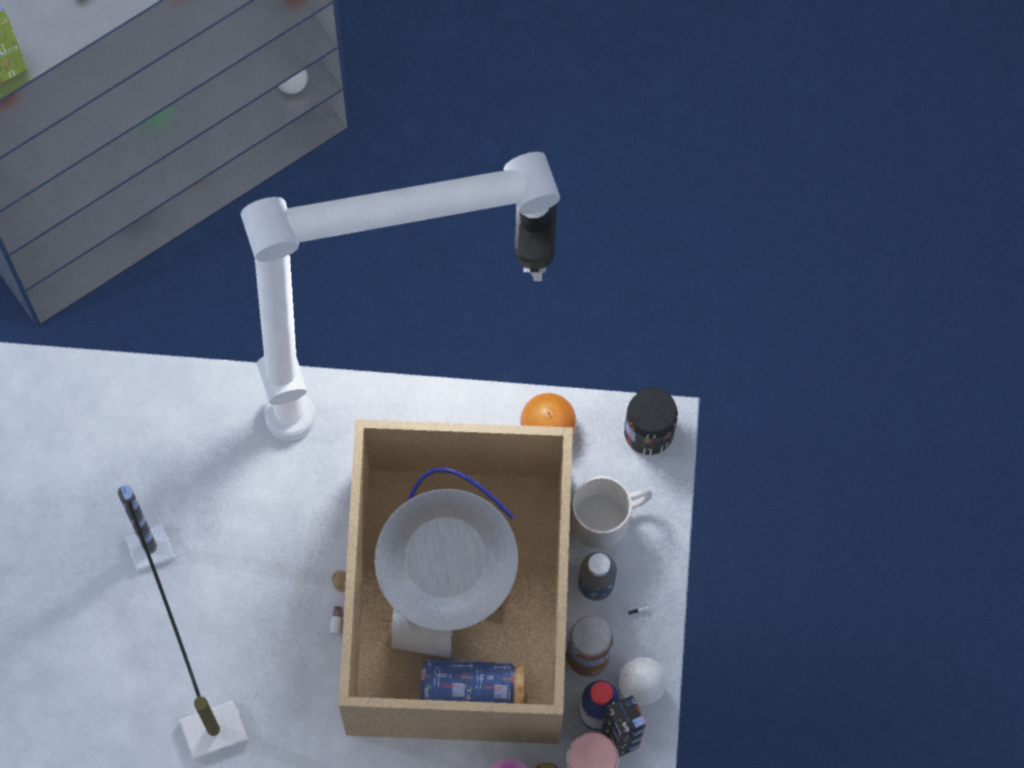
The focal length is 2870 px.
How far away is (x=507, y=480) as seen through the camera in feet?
13.615

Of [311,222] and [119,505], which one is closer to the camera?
[311,222]

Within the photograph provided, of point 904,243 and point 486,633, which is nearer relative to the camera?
point 486,633

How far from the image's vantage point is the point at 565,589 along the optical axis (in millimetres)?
3880

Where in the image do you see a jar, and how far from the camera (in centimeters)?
(650, 421), 406.5 centimeters

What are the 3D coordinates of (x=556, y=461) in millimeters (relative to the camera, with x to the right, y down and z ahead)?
(63, 110, 4069)

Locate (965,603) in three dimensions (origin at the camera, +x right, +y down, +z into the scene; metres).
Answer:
(0.778, 0.376, 4.916)

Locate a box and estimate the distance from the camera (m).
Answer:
(624,725), 3.853 m

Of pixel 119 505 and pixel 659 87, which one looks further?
pixel 659 87

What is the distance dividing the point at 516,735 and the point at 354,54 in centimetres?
166.3

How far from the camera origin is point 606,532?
403.4cm

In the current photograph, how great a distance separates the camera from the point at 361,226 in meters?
3.489

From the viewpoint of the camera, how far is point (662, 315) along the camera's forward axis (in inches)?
199.49

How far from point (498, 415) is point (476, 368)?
856 mm

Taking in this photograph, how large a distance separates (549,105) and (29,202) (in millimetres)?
997

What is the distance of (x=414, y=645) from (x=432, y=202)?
0.772 metres

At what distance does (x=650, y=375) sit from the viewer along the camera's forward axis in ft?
16.515

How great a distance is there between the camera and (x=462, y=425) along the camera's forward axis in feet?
12.951

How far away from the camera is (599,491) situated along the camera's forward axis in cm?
412.7
